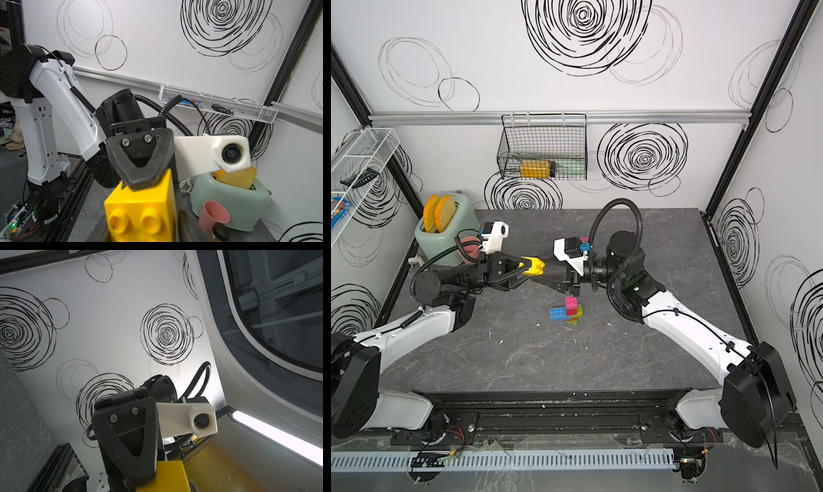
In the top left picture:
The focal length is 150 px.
### What forward distance along the approach axis separates the fingertips from the small jar near [220, 235]? Report lengths in mm. Number only.
179

### lateral offset of the small jar near [220, 235] from the gripper fingers? Report lengths in mm. Number only. Positive means right.
194

### depth of the yellow brick near [143, 221]
Report lengths in mm. Number only.
66

### how far left or right do the fingers have to go to be in line with the yellow brick near [143, 221]
Report lengths in mm. Number only. Use signs: + is right.
-2

### In the gripper frame, how far must I translate up or down so I'm aligned with the small jar near [220, 235]? Report lengths in mm. Number only. Positive means up.
-319

